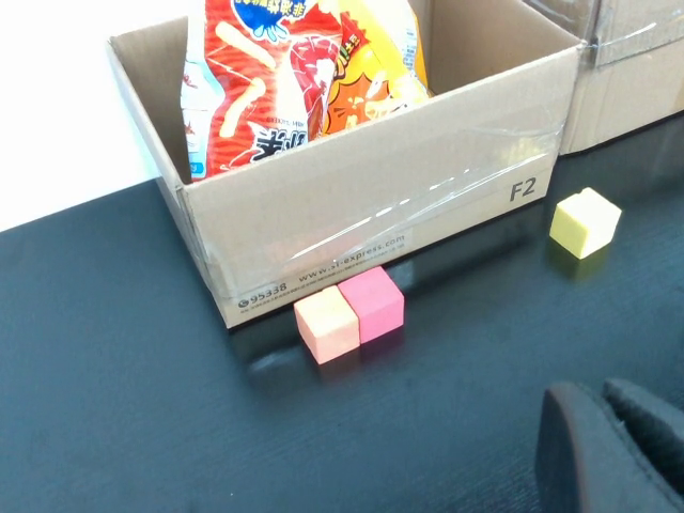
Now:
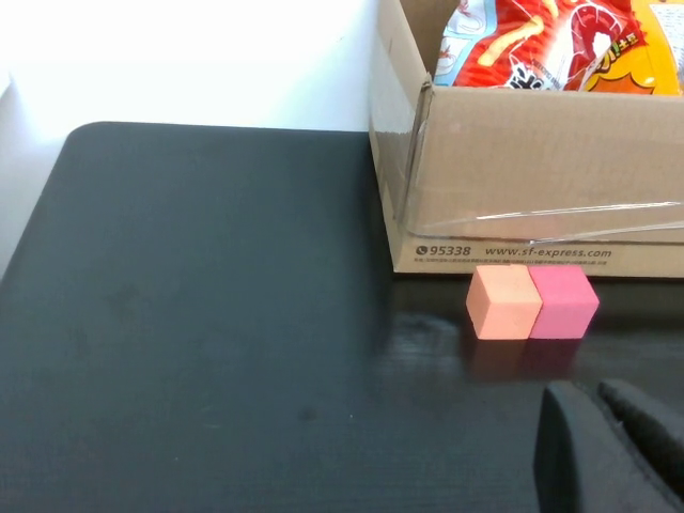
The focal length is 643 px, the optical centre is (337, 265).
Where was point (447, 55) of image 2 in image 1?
[191, 130]
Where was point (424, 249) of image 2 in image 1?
[245, 302]
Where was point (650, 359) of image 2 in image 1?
[461, 321]
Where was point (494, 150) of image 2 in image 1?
[265, 211]
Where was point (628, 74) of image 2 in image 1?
[363, 74]
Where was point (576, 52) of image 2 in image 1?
[305, 89]
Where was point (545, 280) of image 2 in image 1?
[355, 293]
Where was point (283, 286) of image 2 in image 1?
[130, 387]
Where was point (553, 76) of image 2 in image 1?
[292, 121]
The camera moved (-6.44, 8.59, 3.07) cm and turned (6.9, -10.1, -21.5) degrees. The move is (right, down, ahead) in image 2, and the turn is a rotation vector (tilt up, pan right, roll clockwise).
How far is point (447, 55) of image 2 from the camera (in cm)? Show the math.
Match in image 1: (191, 130)
Lens distortion: small
Without the rotation = (191, 130) rotated by (-6.9, 10.1, 21.5) degrees = (349, 188)
Shift in y = 188 − 55 = 133 px
Pixels from centre = 188 − 265 = -77 px
Depth = (focal length × move down − pixels from centre × move ahead) / shift = (643 × 8.59 − (-77) × 3.07) / 133 = (5523.37 − (-236.39)) / 133 = 5759.76 / 133 = 43.3 cm
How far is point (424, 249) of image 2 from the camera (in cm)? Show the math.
Match in image 1: (245, 302)
Lens distortion: small
Without the rotation = (245, 302) rotated by (-6.9, 10.1, 21.5) degrees = (334, 363)
Shift in y = 363 − 249 = 114 px
Pixels from centre = 363 − 265 = 98 px
Depth = (focal length × move down − pixels from centre × move ahead) / shift = (643 × 8.59 − 98 × 3.07) / 114 = (5523.37 − 300.86) / 114 = 5222.51 / 114 = 45.8 cm
